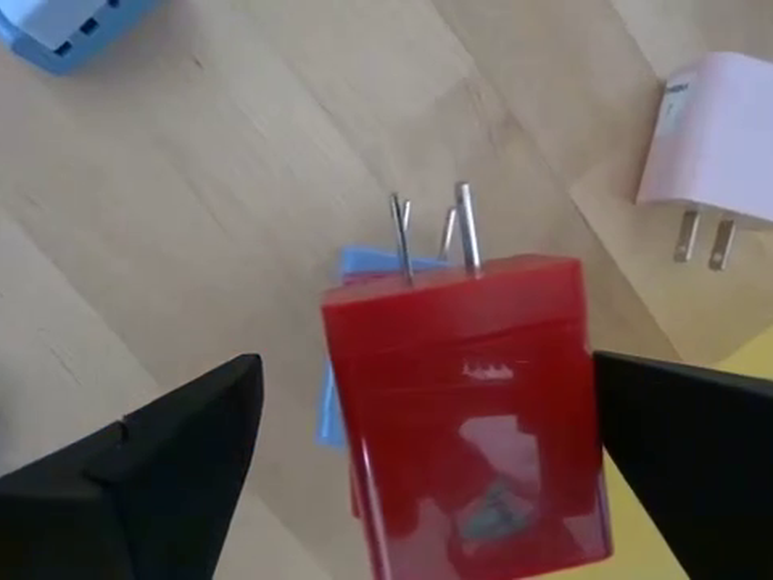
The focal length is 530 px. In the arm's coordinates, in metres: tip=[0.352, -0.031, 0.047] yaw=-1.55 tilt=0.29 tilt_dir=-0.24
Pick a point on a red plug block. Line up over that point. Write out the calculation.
Red plug block: at (464, 403)
Spot straight below the gripper: (433, 376)
Error right in the image ≈ 0.002 m
Error up in the image ≈ 0.000 m
Image right, in the arm's axes = (cos(yaw), sin(yaw)) = (cos(-1.55), sin(-1.55)) = (0.021, -1.000)
Image up, in the arm's axes = (-sin(yaw), cos(yaw)) = (1.000, 0.021)
Move = error right × image right + error up × image up = 0.002 × (0.021, -1.000) + 0.000 × (1.000, 0.021) = (0.000, -0.002) m
Goal = tip + move = (0.352, -0.031) + (0.000, -0.002) = (0.352, -0.033) m
Length of the move = √(0.000² + (-0.002)²) = 0.002 m
Lined up before the move (within 0.02 m)? 0.002 < 0.02, so yes
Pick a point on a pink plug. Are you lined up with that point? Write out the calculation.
Pink plug: at (738, 137)
Spot straight below the gripper: (433, 376)
Error right in the image ≈ 0.093 m
Error up in the image ≈ 0.058 m
Image right, in the arm's axes = (cos(yaw), sin(yaw)) = (cos(-1.55), sin(-1.55)) = (0.021, -1.000)
Image up, in the arm's axes = (-sin(yaw), cos(yaw)) = (1.000, 0.021)
Move = error right × image right + error up × image up = 0.093 × (0.021, -1.000) + 0.058 × (1.000, 0.021) = (0.060, -0.092) m
Goal = tip + move = (0.352, -0.031) + (0.060, -0.092) = (0.412, -0.123) m
Length of the move = √(0.060² + (-0.092)²) = 0.110 m
Lined up (within 0.02 m)? 0.110 ≥ 0.02, so no
